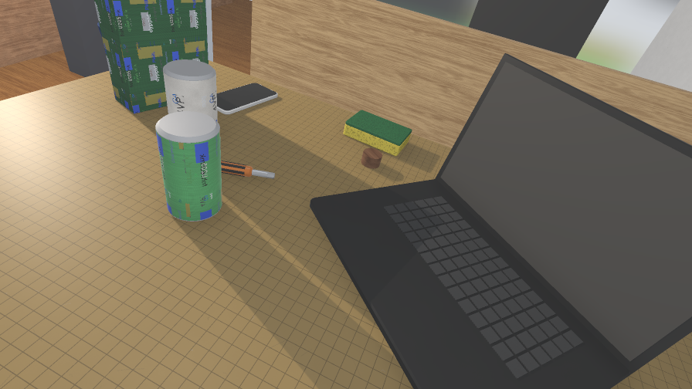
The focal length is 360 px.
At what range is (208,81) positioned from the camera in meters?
0.538

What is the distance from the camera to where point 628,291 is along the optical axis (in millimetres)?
385

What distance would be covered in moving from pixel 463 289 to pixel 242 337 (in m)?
0.256

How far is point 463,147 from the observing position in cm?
56.5

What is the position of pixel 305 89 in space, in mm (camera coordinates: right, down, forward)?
(-130, -339, 1154)

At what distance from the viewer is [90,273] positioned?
0.369 metres

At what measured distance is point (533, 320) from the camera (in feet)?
1.360

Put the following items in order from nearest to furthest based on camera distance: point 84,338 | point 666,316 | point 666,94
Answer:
1. point 84,338
2. point 666,316
3. point 666,94

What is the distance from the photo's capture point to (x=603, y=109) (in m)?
0.401

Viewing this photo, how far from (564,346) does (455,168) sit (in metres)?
0.285

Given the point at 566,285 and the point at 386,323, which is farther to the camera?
the point at 566,285

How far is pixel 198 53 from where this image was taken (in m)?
0.653

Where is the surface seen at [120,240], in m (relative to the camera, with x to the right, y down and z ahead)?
(-0.255, 0.052, 0.408)

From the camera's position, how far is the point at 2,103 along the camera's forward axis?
0.570m

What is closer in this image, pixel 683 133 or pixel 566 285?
pixel 566 285

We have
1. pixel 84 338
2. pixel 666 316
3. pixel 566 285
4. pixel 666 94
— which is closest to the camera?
pixel 84 338

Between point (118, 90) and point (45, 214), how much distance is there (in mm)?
289

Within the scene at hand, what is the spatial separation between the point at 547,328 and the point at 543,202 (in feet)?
0.501

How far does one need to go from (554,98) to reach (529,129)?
0.047 m

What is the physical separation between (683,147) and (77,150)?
2.391 ft

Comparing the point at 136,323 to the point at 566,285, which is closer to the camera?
the point at 136,323

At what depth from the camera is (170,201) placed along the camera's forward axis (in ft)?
1.421

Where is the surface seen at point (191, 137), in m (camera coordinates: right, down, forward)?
(-0.162, -0.060, 0.379)
